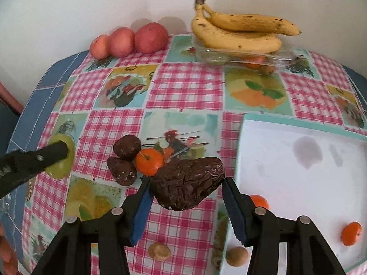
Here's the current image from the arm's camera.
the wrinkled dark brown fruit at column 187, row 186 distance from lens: 4 inches
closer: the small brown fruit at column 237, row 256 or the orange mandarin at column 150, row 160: the small brown fruit
